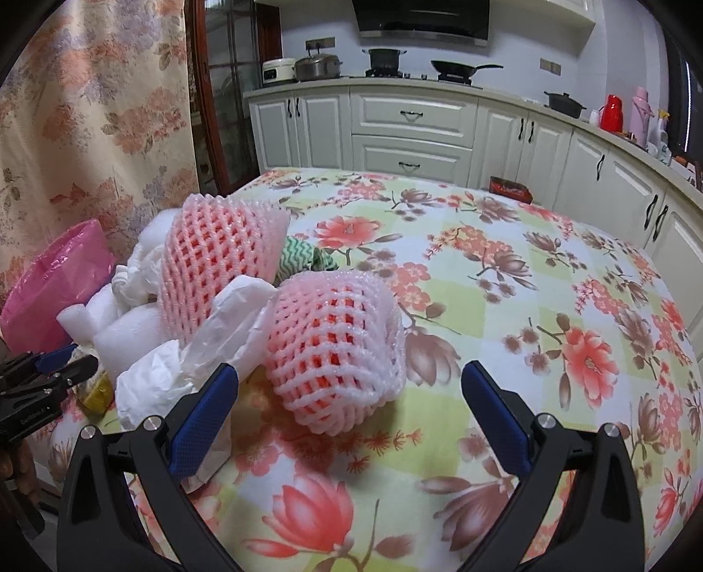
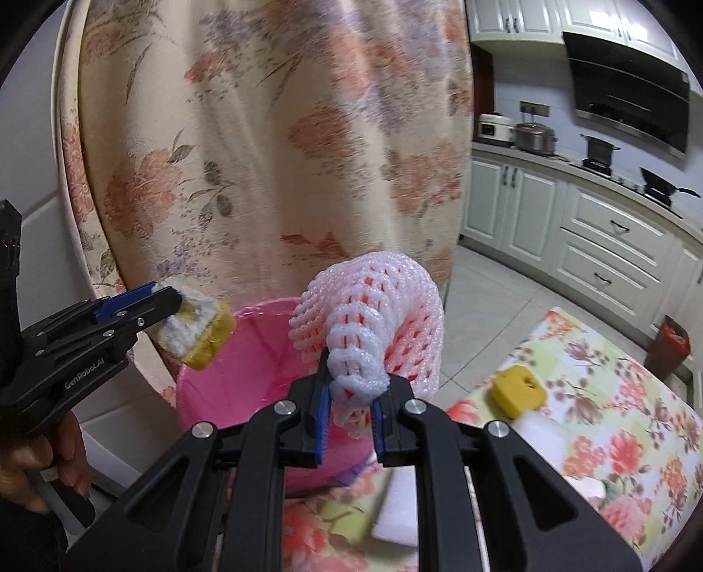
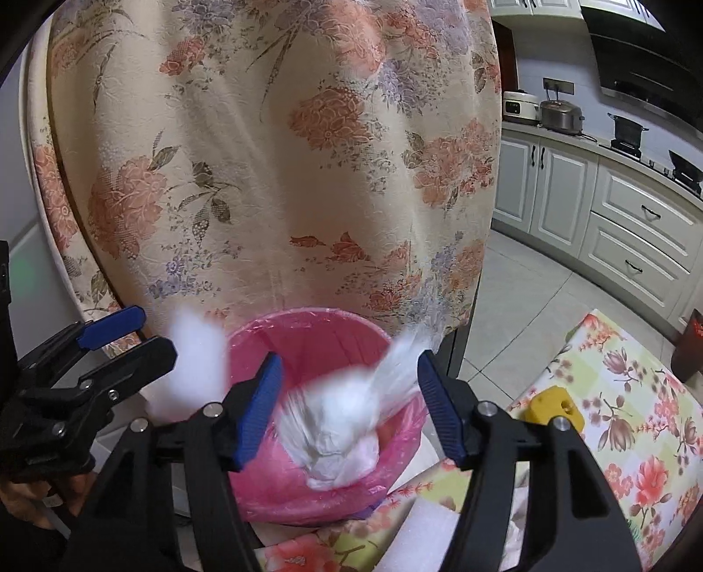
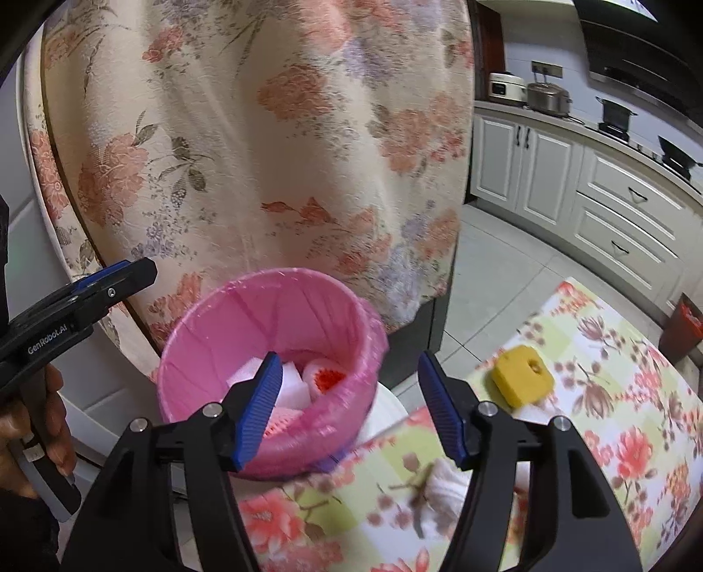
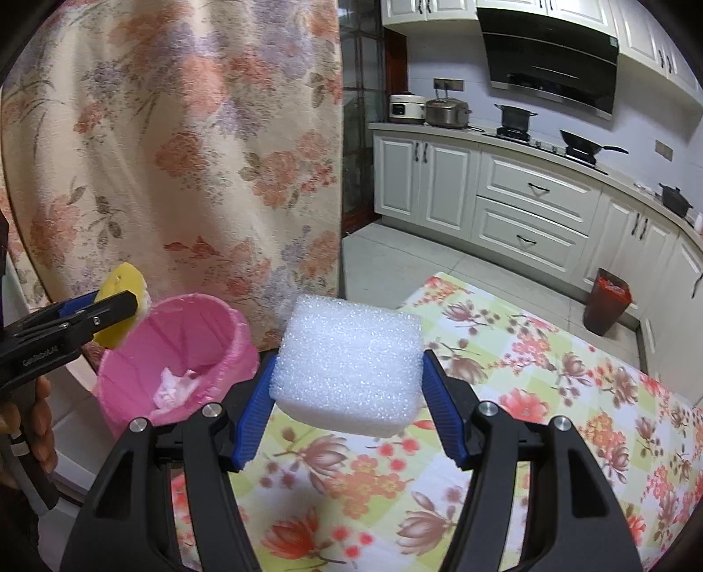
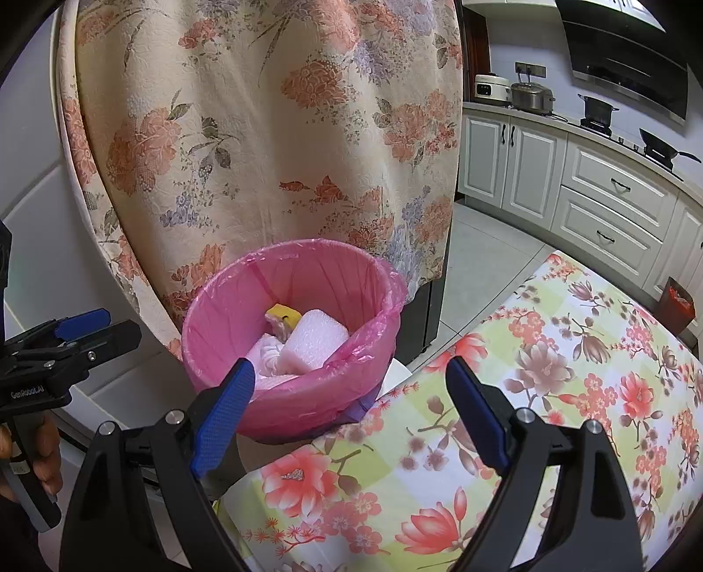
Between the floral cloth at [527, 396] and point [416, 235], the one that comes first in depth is the floral cloth at [527, 396].
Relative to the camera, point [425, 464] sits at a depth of 20.0 cm.
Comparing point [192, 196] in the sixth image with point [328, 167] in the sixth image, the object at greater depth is point [328, 167] in the sixth image.
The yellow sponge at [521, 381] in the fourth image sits 22.1 cm from the camera.
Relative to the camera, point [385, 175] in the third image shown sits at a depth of 28.1 cm.
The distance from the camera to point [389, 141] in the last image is 39.5 cm.
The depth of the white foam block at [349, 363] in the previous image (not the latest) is 10.8 cm.
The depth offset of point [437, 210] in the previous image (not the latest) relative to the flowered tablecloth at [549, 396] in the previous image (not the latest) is 138.3 cm.
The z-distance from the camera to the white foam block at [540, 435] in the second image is 17.0 cm.
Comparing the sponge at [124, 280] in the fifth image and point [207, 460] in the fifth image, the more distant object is the sponge at [124, 280] in the fifth image.
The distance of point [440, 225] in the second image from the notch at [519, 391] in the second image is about 36.4 cm.
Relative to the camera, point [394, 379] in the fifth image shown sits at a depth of 10.5 cm.
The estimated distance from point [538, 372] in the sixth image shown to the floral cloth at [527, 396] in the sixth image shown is 3.6 cm.
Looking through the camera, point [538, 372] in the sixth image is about 24.1 cm away.
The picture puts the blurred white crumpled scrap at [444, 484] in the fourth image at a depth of 15.8 cm.
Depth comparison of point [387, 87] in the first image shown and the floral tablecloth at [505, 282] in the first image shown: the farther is point [387, 87] in the first image shown.
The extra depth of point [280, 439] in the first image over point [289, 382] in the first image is 2.5 cm.
